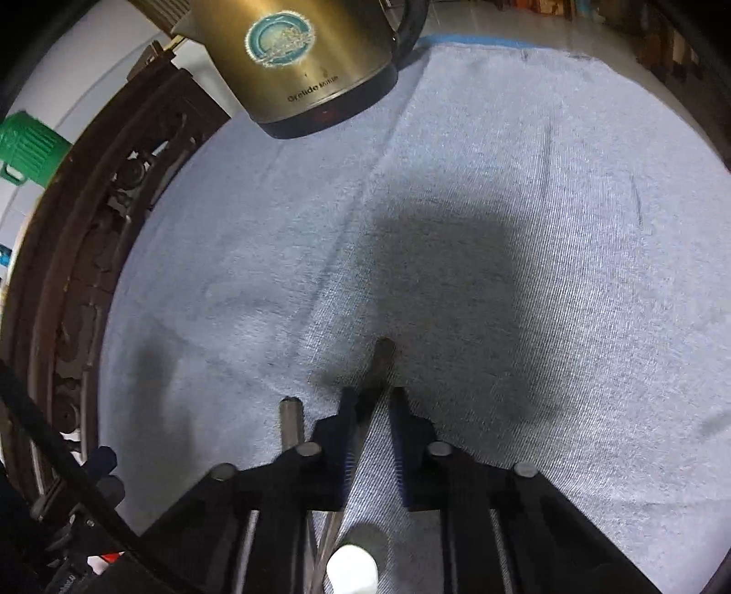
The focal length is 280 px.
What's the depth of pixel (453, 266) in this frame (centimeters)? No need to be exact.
roughly 13 cm

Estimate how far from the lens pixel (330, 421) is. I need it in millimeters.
roughly 109 mm

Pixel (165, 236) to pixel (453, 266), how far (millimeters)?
roughly 317 mm

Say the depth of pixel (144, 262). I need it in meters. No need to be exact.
roughly 0.26 m

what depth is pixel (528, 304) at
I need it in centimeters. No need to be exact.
roughly 11 cm

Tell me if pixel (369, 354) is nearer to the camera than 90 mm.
no

